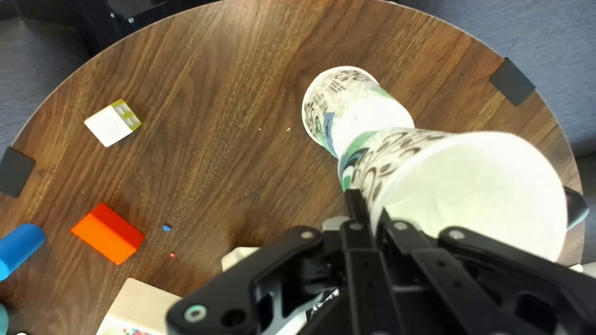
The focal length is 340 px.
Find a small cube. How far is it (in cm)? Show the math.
Position in the image: (114, 121)
Endpoints: (94, 134), (132, 111)
Apparent size = √((132 - 94)² + (134 - 111)²) = 44 px
True size ≈ 3.9 cm
Depth = focal length × true size / apparent size = 340 × 3.9 / 44 = 30.1 cm
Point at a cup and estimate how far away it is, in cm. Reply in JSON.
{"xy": [342, 107], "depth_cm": 26.9}
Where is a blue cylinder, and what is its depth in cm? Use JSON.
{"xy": [21, 242], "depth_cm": 34.6}
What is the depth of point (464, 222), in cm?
18.7
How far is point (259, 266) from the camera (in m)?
0.10
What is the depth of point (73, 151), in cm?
34.5
